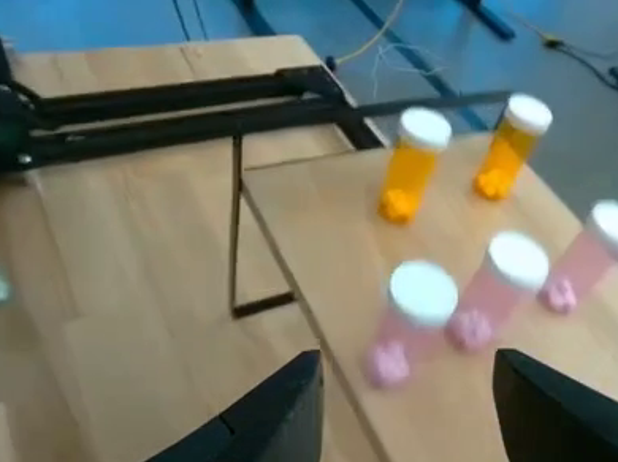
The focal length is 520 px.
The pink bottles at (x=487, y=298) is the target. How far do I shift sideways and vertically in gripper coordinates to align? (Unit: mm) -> Right by 42 millimetres, down by 32 millimetres.
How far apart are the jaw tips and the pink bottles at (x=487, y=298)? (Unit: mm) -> ~126 millimetres.
